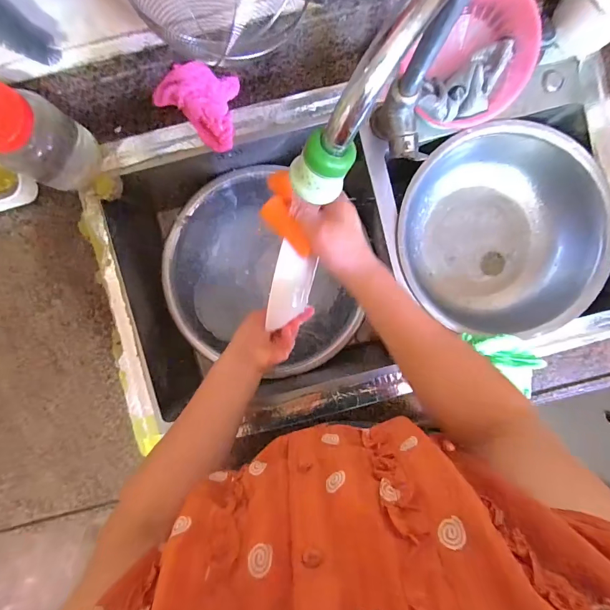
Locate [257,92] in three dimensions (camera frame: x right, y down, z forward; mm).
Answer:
(-73, -325, 536)

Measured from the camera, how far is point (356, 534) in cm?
22.0

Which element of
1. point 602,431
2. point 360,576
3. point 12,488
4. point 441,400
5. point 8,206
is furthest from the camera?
point 602,431

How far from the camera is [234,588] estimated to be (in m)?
0.199

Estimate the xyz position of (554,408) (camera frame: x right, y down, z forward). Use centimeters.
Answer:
(67.3, 27.8, 94.3)

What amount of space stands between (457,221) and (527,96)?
20.9cm

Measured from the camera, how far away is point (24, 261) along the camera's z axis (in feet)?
1.810

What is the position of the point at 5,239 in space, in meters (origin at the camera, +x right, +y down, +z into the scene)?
(-0.466, -0.102, 0.545)

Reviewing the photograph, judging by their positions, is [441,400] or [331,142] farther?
[441,400]

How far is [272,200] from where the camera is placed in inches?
15.66

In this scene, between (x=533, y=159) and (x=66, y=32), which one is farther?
(x=533, y=159)

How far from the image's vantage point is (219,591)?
0.197 meters

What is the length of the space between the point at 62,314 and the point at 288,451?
18.10 inches

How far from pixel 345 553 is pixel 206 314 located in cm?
51.7

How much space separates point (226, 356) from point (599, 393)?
33.28 inches

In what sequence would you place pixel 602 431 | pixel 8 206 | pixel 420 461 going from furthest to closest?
pixel 602 431, pixel 8 206, pixel 420 461

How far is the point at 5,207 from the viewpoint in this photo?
50.9 centimetres

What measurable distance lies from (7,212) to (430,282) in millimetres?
697

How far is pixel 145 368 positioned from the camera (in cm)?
55.8

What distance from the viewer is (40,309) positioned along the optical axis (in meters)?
0.557

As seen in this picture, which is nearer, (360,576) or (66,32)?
(360,576)

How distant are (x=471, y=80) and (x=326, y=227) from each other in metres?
0.319

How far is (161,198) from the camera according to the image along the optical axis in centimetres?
72.2
